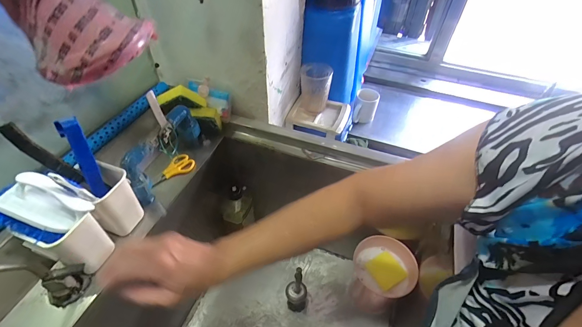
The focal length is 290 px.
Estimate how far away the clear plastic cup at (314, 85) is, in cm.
84.2
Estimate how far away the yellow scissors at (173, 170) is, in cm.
60.4
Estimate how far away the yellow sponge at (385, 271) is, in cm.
71.7
